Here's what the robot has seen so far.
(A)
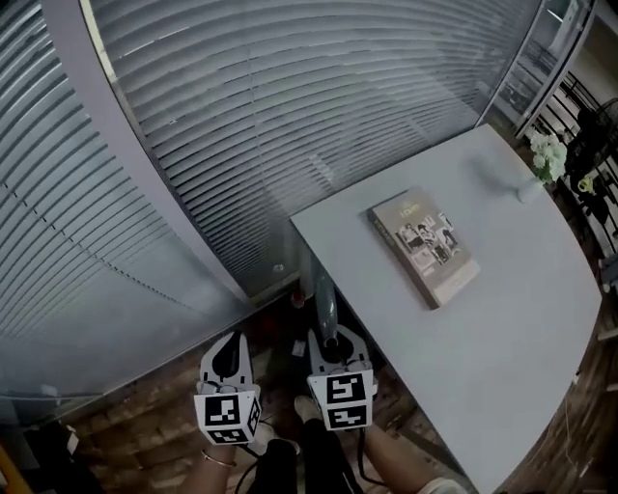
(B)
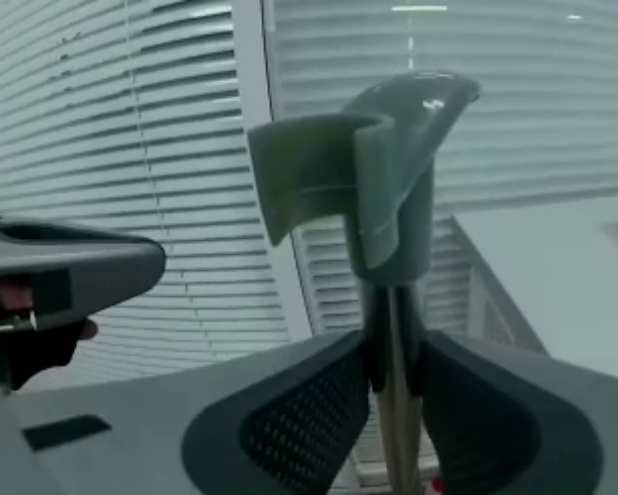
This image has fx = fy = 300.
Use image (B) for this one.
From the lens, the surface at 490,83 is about 26 cm away.
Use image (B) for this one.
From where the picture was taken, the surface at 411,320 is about 9 cm away.
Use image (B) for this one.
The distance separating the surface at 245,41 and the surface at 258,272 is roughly 28 cm.
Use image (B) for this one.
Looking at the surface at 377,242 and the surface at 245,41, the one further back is the surface at 245,41.
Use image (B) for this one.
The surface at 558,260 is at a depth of 21 cm.
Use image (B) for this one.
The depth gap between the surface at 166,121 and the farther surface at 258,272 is 7 cm.
